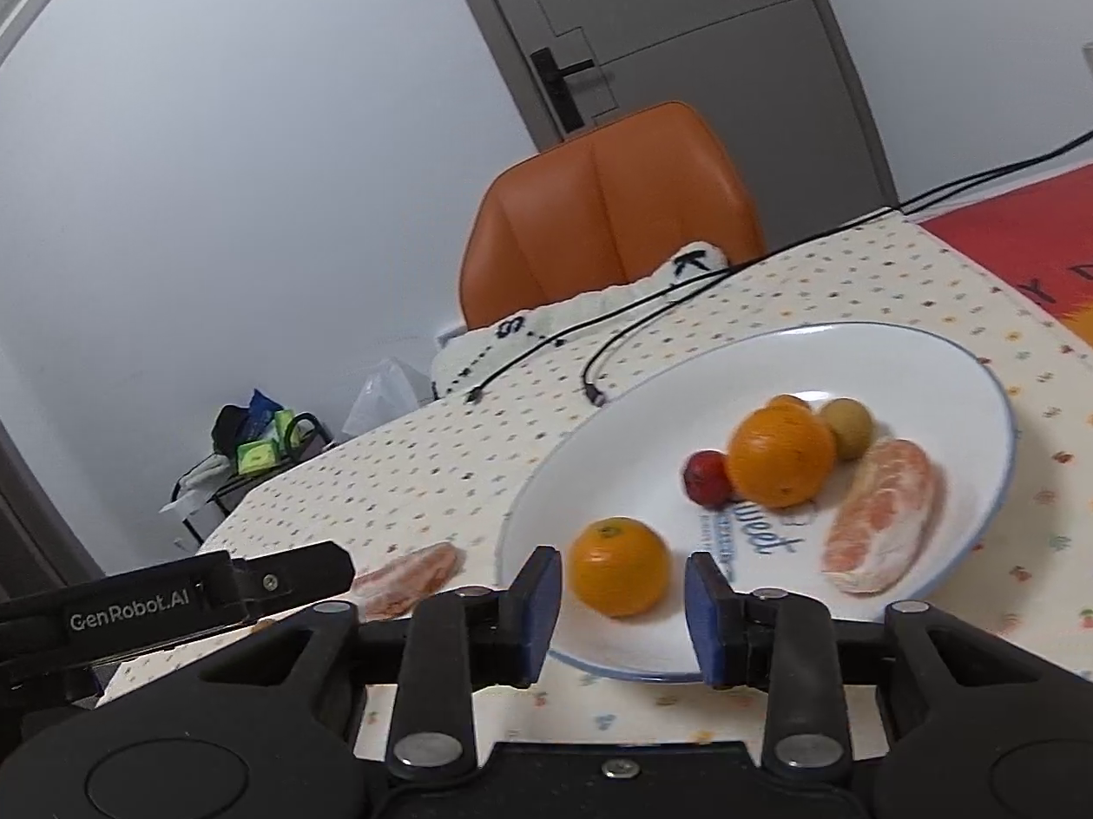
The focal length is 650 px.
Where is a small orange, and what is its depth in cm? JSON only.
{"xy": [618, 558], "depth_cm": 22.6}
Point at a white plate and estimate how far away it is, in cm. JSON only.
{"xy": [927, 389], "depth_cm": 24.5}
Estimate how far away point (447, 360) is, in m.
0.936
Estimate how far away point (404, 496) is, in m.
0.439
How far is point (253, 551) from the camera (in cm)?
47.5
